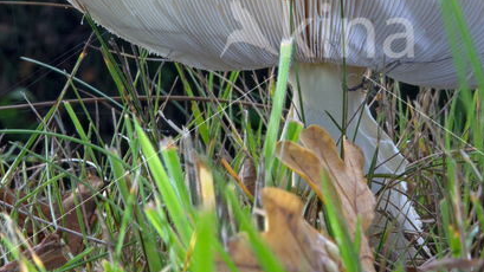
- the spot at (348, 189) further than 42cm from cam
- nope
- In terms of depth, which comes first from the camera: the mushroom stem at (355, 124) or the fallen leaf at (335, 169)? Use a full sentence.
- Of the mushroom stem at (355, 124) and the fallen leaf at (335, 169), nearest the camera position is the fallen leaf.
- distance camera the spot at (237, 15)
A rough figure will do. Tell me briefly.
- Measured from the camera, the spot at (237, 15) is 37cm away.
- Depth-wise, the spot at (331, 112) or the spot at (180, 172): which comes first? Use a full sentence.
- Comparing how far the spot at (331, 112) and the spot at (180, 172) are from the camera, the nearer is the spot at (180, 172).
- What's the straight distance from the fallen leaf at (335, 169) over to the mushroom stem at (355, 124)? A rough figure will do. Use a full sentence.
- The distance separating the fallen leaf at (335, 169) and the mushroom stem at (355, 124) is roughly 7cm.
